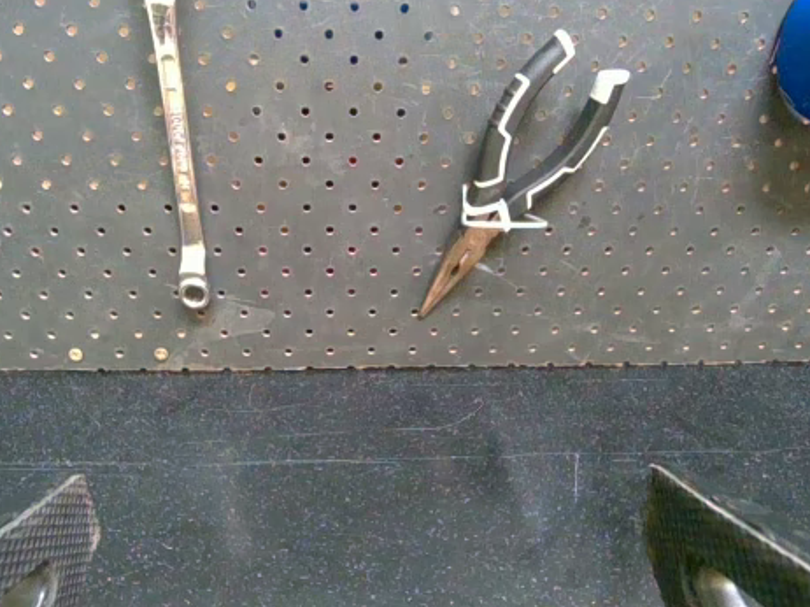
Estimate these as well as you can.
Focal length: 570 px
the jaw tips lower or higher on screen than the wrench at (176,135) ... lower
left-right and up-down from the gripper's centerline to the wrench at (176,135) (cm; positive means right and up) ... [-10.9, 1.5]
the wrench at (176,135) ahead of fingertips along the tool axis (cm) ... 22.7
